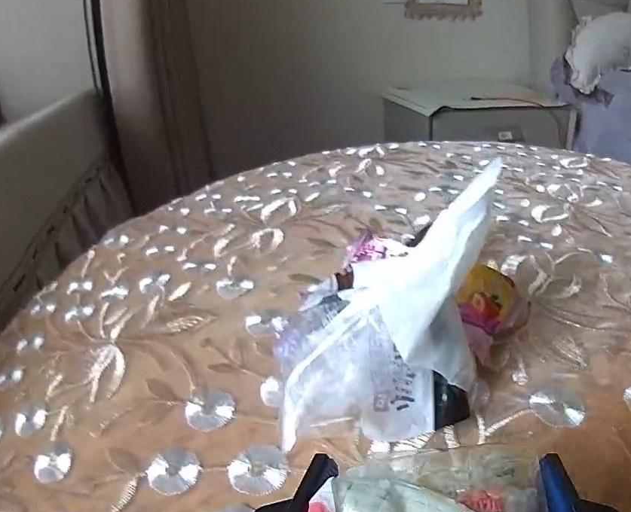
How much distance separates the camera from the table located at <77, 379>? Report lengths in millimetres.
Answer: 238
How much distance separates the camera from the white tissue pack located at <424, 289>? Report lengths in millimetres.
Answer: 154
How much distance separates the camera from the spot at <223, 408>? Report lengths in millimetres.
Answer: 203
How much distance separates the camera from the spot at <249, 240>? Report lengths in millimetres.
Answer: 344
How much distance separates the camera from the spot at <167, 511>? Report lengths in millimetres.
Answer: 158
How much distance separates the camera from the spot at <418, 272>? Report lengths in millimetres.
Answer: 154
